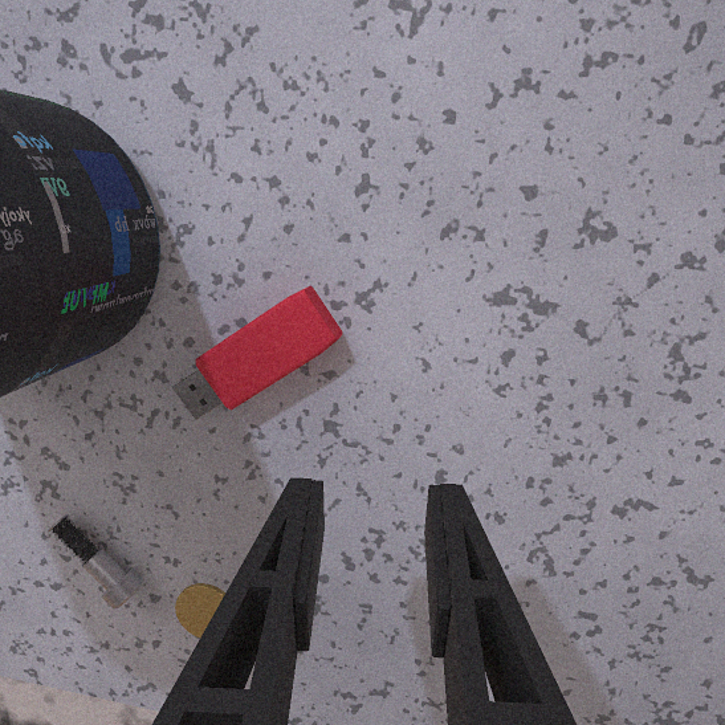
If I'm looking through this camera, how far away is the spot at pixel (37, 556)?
About 20.9 cm.
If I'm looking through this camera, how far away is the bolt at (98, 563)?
About 19.4 cm.
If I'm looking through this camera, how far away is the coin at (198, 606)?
About 20.1 cm.
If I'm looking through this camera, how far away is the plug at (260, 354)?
About 16.5 cm.
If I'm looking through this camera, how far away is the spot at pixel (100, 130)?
About 15.9 cm.
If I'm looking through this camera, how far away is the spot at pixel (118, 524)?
About 20.0 cm.
